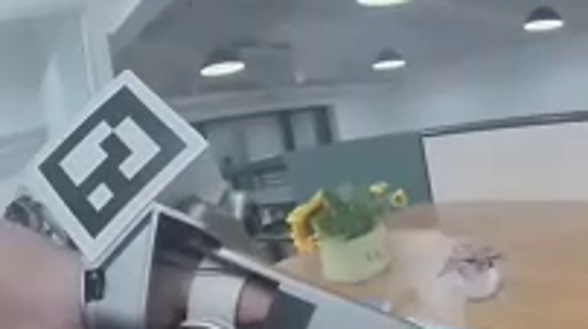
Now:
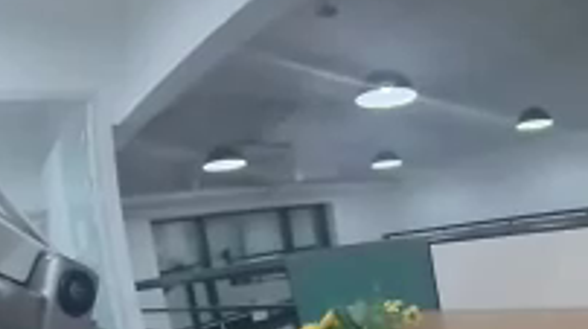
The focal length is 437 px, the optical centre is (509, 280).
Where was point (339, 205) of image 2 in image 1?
[341, 107]
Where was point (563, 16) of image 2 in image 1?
out of view
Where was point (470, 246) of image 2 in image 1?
[463, 138]
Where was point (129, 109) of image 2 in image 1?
[124, 16]
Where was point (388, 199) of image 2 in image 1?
[391, 100]
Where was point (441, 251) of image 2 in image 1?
[433, 143]
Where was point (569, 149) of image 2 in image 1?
[579, 53]
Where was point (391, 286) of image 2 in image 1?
[380, 172]
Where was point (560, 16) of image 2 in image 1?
out of view
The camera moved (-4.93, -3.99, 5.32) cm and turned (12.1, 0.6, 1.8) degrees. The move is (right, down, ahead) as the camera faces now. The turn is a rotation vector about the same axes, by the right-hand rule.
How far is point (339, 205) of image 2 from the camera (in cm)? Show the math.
Same point in image 1: (341, 107)
Lens distortion: too large to triangulate
Estimated depth ≈ 589.5 cm
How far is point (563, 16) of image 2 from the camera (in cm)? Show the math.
Same point in image 1: out of view, so can't triangulate
Estimated depth ≈ 409.3 cm
